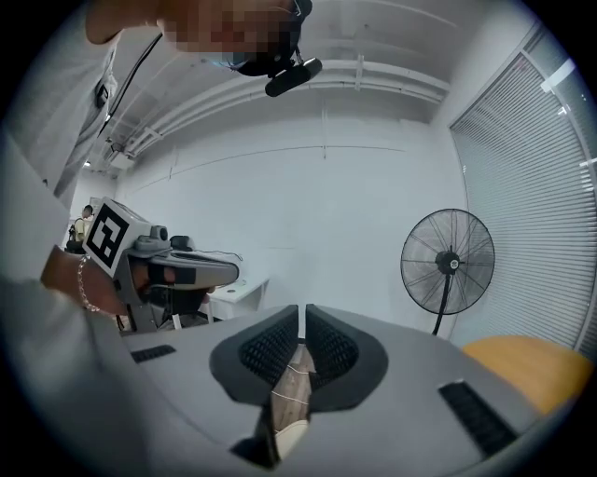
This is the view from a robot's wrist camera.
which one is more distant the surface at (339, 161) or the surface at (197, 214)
The surface at (197, 214)
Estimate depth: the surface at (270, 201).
About 1.50 m
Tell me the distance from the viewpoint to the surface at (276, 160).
About 1.49 m
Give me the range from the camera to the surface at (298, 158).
About 1.44 m
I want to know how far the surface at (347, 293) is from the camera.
About 1.35 m
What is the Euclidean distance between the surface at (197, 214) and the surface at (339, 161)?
About 1.93 m
